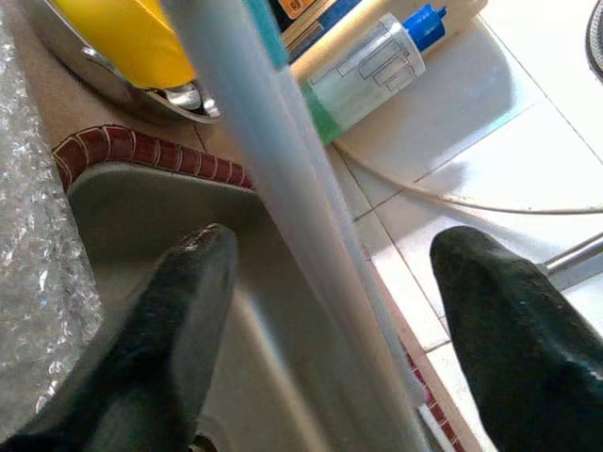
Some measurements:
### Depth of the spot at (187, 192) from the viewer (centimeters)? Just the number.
29.4

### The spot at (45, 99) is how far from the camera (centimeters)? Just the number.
18.4

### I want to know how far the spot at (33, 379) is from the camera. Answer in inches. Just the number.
3.8

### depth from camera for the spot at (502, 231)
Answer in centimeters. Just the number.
43.9

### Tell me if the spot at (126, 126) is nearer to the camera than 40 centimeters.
Yes

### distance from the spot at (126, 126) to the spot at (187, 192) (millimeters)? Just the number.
77

